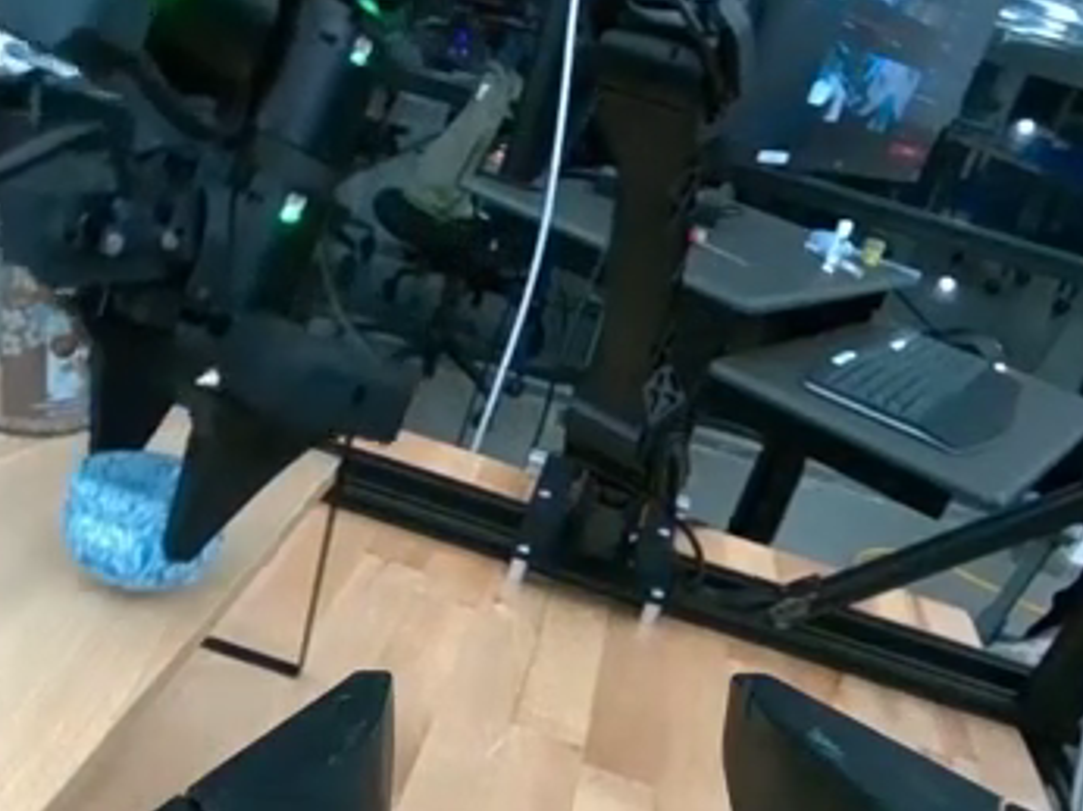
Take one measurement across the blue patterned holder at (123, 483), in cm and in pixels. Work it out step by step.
Actual size: about 5.7 cm
Edges: (142, 452), (142, 590)
Apparent size = 590 - 452 = 138 px
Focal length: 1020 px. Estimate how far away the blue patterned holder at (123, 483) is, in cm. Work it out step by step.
Depth = focal length * actual size / apparent size = 1020 * 5.7 / 138 = 42.1 cm
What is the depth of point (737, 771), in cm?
10.3
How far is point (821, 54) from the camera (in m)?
1.155
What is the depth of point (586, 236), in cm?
123.2
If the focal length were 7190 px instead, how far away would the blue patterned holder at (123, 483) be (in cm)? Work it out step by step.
Depth = focal length * actual size / apparent size = 7190 * 5.7 / 138 = 297.0 cm
